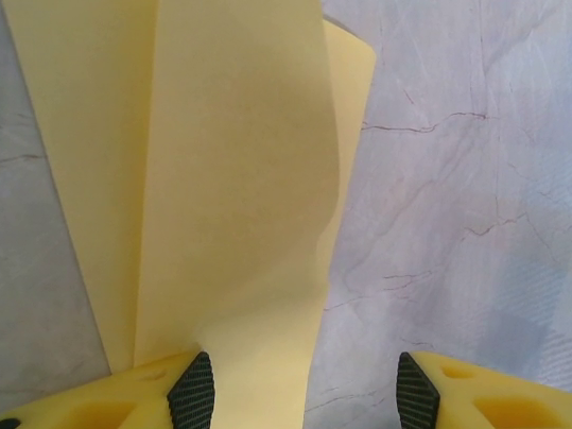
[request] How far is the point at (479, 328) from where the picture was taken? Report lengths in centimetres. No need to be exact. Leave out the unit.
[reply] 21
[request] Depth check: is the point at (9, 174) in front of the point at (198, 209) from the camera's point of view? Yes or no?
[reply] yes
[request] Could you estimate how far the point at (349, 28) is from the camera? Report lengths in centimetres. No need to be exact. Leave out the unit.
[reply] 10
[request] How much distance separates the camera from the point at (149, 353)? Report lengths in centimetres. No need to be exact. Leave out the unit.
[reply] 8
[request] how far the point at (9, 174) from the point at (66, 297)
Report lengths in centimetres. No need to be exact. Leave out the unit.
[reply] 2
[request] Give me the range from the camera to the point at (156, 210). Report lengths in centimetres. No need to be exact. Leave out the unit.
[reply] 8
